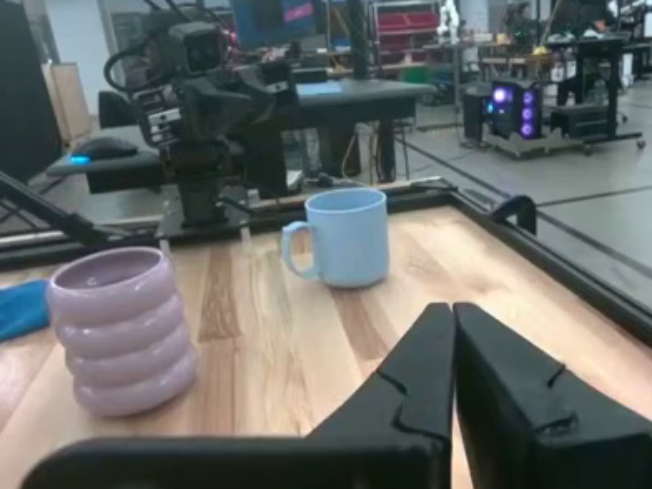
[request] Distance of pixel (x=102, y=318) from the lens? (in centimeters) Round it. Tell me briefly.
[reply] From where the picture was taken, pixel (x=102, y=318) is about 39 cm away.
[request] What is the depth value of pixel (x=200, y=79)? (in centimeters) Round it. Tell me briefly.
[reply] From the lens, pixel (x=200, y=79) is about 59 cm away.
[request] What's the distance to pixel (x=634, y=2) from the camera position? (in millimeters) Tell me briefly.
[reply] Pixel (x=634, y=2) is at a depth of 5231 mm.
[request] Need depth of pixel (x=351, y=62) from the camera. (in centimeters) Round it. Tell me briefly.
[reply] The camera sees pixel (x=351, y=62) at a depth of 161 cm.
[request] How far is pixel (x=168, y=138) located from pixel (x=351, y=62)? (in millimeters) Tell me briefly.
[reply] The Euclidean distance from pixel (x=168, y=138) to pixel (x=351, y=62) measures 1130 mm.
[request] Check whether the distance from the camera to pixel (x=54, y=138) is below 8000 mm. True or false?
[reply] True
